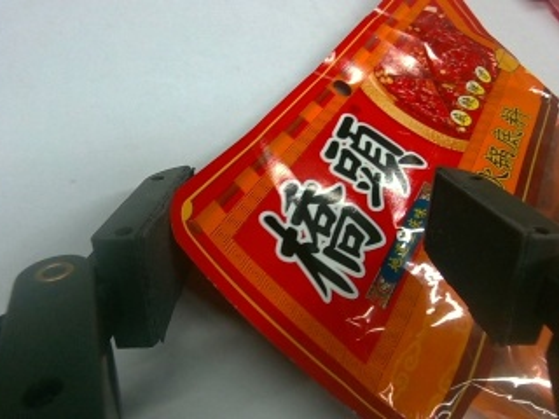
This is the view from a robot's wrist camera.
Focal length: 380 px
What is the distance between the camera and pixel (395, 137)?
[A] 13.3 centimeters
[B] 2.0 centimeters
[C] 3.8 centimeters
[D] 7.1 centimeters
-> [A]
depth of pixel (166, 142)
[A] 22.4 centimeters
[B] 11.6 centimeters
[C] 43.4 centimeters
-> [B]
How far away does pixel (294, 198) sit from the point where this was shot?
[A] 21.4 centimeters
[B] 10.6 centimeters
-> [B]
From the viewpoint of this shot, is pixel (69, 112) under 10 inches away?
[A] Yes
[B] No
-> [A]
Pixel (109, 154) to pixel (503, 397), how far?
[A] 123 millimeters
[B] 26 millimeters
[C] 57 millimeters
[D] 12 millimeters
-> [A]
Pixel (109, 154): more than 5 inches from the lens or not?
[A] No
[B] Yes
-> [A]
